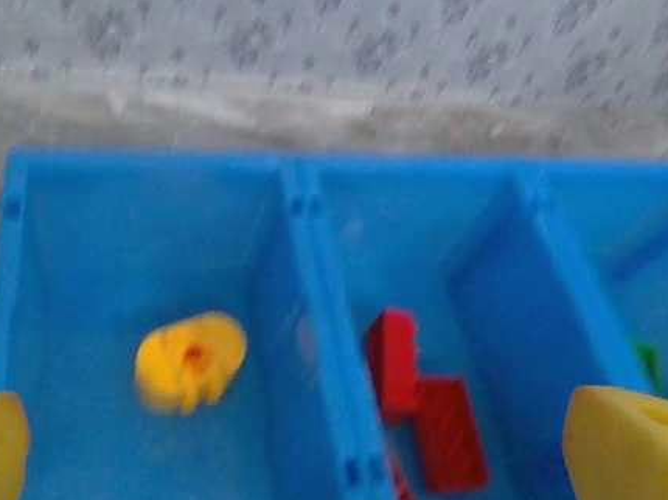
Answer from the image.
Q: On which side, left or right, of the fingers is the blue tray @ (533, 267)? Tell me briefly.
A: Confirmed: right.
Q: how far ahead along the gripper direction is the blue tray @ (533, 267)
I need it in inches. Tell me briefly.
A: The blue tray @ (533, 267): 9.8 inches.
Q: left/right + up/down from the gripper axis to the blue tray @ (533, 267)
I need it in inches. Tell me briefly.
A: Go 5.8 inches right and 5.0 inches down.
